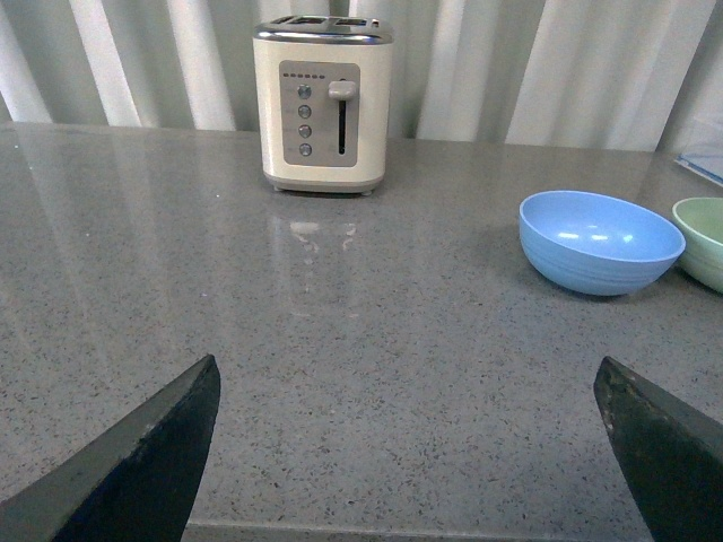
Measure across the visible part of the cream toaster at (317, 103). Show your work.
Actual span ≈ 14.2 cm
Edges: (258, 101), (388, 106)
Span in the image = √((388 - 258)² + (106 - 101)²) = 130 px
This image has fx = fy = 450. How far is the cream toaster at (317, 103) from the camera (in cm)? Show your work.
Distance from the camera = focal length × actual span / span in the image = 450 × 14.2 / 130 = 49.2 cm
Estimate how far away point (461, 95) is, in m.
0.744
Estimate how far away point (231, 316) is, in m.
0.349
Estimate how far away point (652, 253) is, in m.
0.391
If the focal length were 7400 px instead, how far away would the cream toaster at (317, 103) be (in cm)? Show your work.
Distance from the camera = focal length × actual span / span in the image = 7400 × 14.2 / 130 = 808.3 cm
